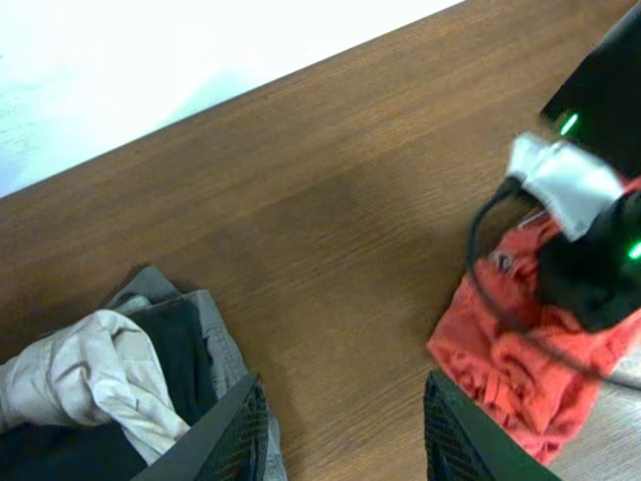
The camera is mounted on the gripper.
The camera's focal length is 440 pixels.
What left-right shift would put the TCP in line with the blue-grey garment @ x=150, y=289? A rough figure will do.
About 0.21 meters to the left.
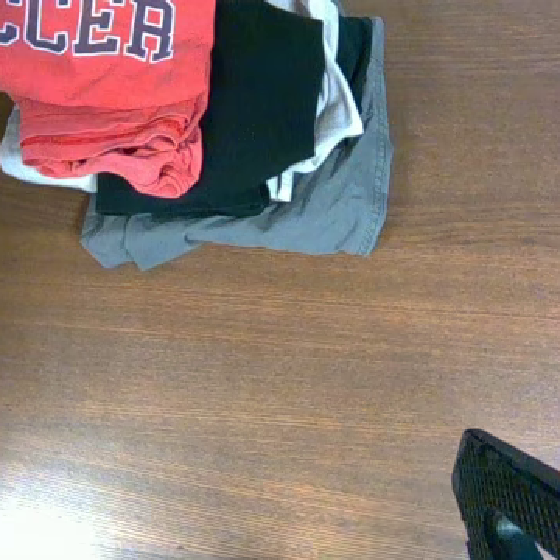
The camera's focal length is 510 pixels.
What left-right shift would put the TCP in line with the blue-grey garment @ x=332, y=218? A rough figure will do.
About 0.10 meters to the right.
